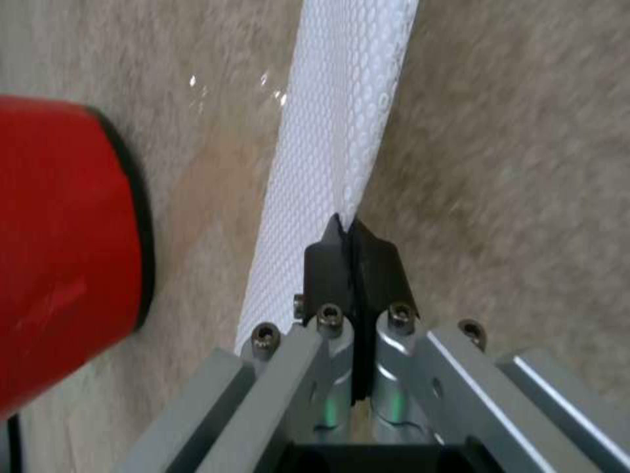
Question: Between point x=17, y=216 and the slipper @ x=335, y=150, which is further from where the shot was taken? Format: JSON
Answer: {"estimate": "point x=17, y=216"}

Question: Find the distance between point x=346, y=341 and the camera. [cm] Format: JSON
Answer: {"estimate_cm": 8.7}

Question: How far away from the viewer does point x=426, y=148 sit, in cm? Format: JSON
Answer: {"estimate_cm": 12.6}

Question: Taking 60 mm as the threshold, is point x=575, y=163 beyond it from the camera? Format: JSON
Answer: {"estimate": true}

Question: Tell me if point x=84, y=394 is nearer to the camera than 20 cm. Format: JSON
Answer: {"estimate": false}

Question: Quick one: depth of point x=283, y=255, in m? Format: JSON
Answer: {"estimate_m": 0.170}

